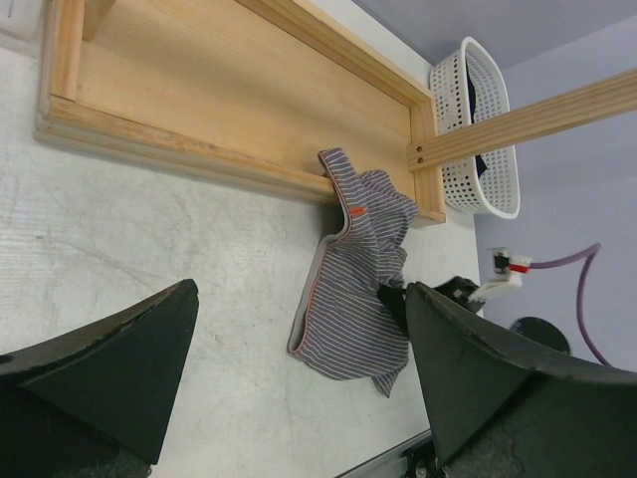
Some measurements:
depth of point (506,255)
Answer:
44.3 centimetres.
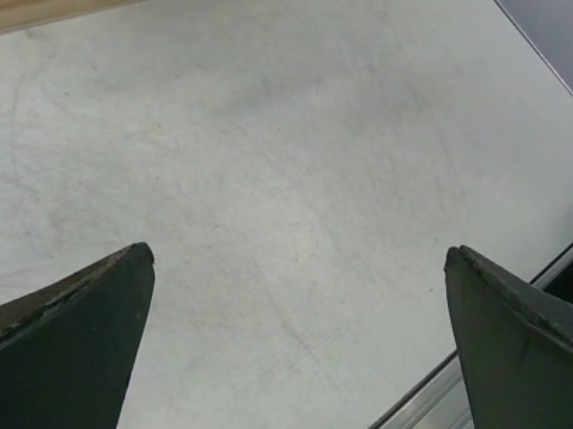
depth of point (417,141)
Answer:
60.7 centimetres.
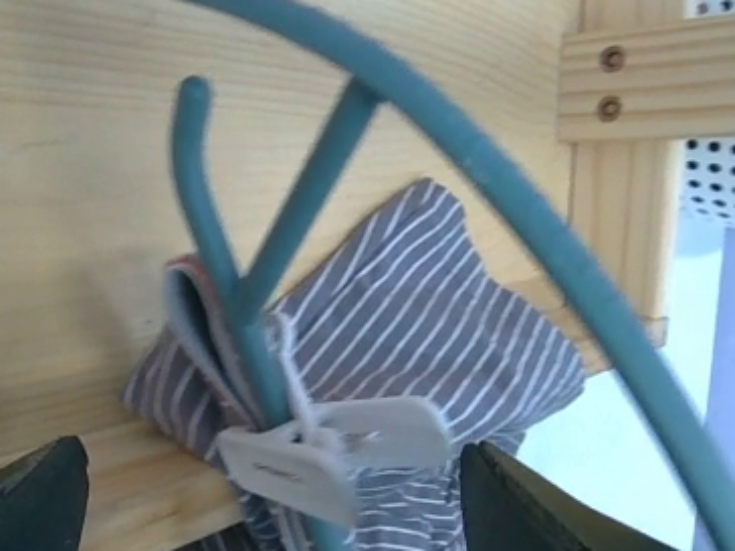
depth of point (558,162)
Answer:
38.5 centimetres.
